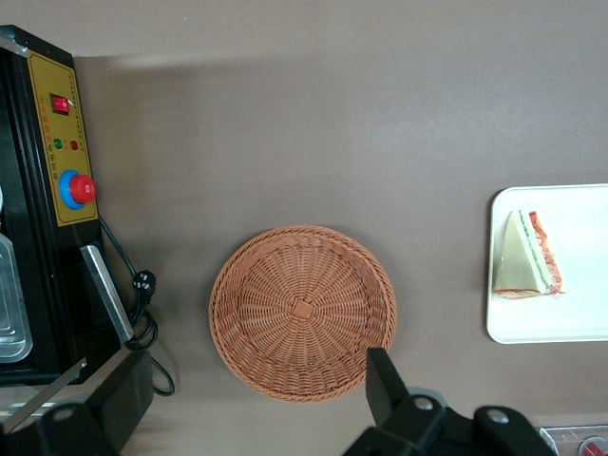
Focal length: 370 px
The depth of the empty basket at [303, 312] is 24.2 inches.
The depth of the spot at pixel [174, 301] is 24.8 inches.
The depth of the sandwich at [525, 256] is 21.3 inches.
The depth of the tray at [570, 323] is 24.5 inches.
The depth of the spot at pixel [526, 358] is 25.0 inches.
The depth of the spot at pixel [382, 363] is 5.1 inches.
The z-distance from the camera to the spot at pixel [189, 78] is 22.5 inches.
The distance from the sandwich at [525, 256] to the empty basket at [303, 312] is 13.8 inches.
